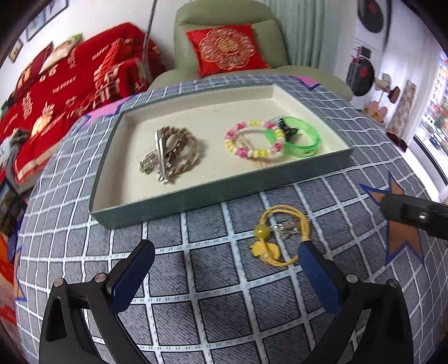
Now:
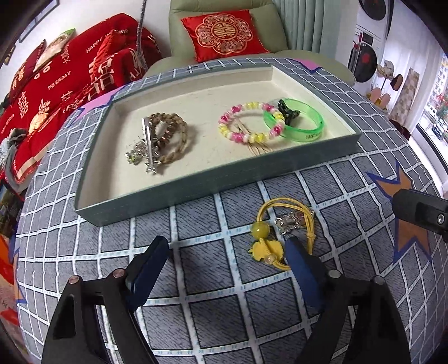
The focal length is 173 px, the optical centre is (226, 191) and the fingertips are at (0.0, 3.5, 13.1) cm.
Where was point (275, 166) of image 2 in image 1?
[276, 179]
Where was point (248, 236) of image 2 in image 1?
[251, 240]
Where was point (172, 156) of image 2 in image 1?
[183, 167]
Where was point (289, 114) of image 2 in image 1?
[288, 132]
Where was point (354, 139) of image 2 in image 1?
[348, 154]
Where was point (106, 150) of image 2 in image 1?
[118, 159]
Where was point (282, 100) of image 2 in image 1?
[282, 118]
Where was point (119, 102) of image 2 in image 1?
[129, 113]
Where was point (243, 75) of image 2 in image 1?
[246, 93]
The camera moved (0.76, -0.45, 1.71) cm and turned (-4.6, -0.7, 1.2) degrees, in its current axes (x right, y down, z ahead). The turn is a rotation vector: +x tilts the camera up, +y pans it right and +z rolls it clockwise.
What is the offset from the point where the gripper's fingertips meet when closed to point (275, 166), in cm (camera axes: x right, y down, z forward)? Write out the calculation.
Match in image 1: (276, 179)
Lens distortion: small
With the camera's turn undone = (276, 179) rotated by (4.6, 0.7, -1.2) degrees = (278, 164)
Parallax in x = 278 - 275 = 3 px, too small to triangulate
Depth ≈ 13.7 cm
Right of the camera ≈ 4.1 cm
Down from the camera ≈ -2.1 cm
Offset = (right, down, depth) - fingertips = (4.1, -2.1, 13.7) - (0.0, 3.5, 13.1) = (4.1, -5.6, 0.6) cm
Between the fingers? no
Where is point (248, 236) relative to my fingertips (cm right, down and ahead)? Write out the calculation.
Match in image 1: (251, 240)
Lens distortion: too large to triangulate
Depth ≈ 12.4 cm
Right of the camera = (x - centre x) · depth / focal length = (248 - 226) · 12.4 / 173 = 1.6 cm
Down from the camera = (y - centre y) · depth / focal length = (236 - 191) · 12.4 / 173 = 3.2 cm
Offset = (right, down, depth) - fingertips = (1.6, 3.2, 12.4) - (0.0, 3.5, 13.1) = (1.6, -0.3, -0.7) cm
Between the fingers? yes
